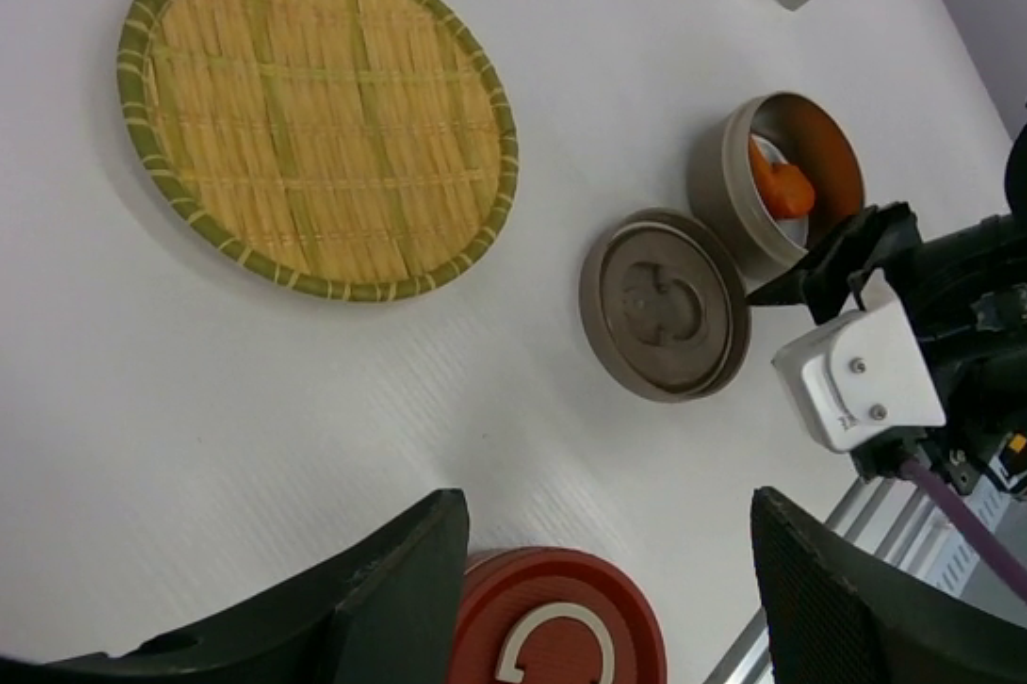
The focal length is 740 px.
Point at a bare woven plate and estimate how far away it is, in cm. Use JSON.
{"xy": [319, 125], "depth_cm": 34.7}
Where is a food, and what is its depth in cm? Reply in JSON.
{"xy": [784, 185], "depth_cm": 49.1}
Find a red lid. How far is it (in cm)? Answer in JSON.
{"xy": [551, 683], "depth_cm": 31.2}
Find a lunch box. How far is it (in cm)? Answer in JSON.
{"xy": [717, 170], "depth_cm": 44.9}
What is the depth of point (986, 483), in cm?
60.9
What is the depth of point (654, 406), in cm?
44.0
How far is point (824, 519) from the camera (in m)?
0.504
